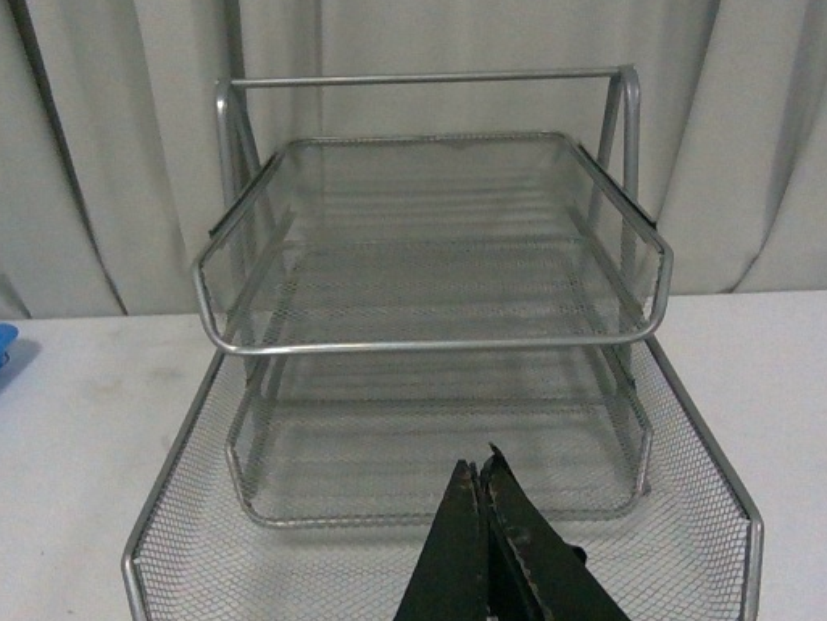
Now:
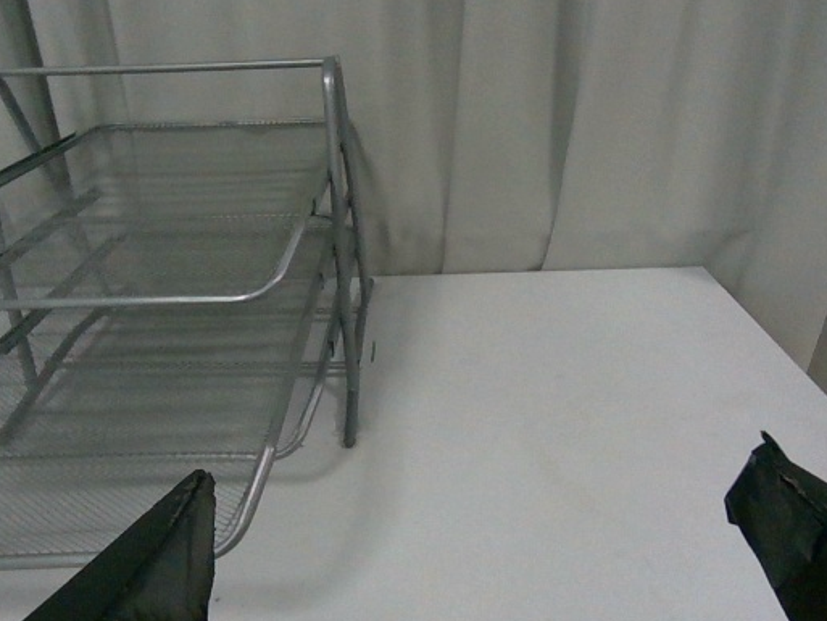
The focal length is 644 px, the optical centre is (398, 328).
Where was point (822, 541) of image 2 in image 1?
on the gripper
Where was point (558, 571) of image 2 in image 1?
out of view
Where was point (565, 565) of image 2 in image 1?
out of view
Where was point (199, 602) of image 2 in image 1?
on the gripper
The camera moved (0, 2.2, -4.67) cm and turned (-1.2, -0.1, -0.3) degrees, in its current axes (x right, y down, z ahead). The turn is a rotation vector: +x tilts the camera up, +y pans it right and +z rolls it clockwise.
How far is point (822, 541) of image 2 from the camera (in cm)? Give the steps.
Same point in image 1: it moves with the camera, so can't triangulate
Estimated depth ~ 8.1 cm
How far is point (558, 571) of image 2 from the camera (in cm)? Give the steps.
Same point in image 1: out of view, so can't triangulate
Estimated depth ~ 39.6 cm
